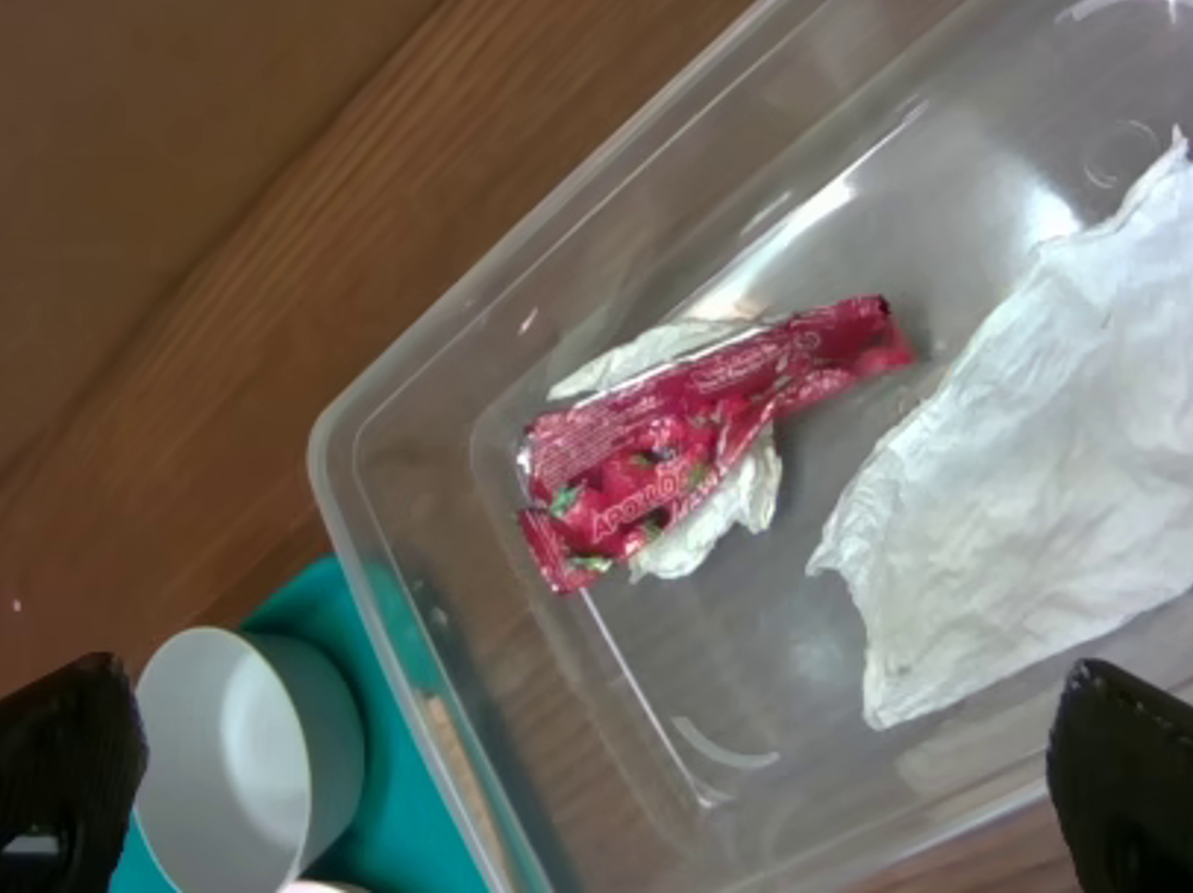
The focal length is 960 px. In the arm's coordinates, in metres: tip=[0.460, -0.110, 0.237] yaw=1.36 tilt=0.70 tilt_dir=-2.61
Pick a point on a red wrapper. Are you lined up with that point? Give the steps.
Red wrapper: at (630, 453)
Going straight down, the gripper lands at: (960, 522)
Offset right in the image ≈ -0.098 m
Offset up in the image ≈ 0.020 m
Image right, in the arm's axes = (cos(yaw), sin(yaw)) = (cos(1.36), sin(1.36)) = (0.209, 0.978)
Image up, in the arm's axes = (-sin(yaw), cos(yaw)) = (-0.978, 0.209)
Move = offset right × image right + offset up × image up = -0.098 × (0.209, 0.978) + 0.020 × (-0.978, 0.209) = (-0.040, -0.092) m
Target = tip + move = (0.460, -0.110) + (-0.040, -0.092) = (0.420, -0.202) m
Distance to move = √((-0.040)² + (-0.092)²) = 0.100 m
Lined up (within 0.02 m)? 0.100 ≥ 0.02, so no
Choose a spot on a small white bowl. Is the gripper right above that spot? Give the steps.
Small white bowl: at (242, 697)
Going straight down, the gripper lands at: (960, 522)
Offset right in the image ≈ -0.333 m
Offset up in the image ≈ -0.103 m
Image right, in the arm's axes = (cos(yaw), sin(yaw)) = (cos(1.36), sin(1.36)) = (0.209, 0.978)
Image up, in the arm's axes = (-sin(yaw), cos(yaw)) = (-0.978, 0.209)
Move = offset right × image right + offset up × image up = -0.333 × (0.209, 0.978) + (-0.103) × (-0.978, 0.209) = (0.031, -0.347) m
Target = tip + move = (0.460, -0.110) + (0.031, -0.347) = (0.491, -0.457) m
Distance to move = √(0.031² + (-0.347)²) = 0.348 m
Lined up (within 0.02 m)? 0.348 ≥ 0.02, so no
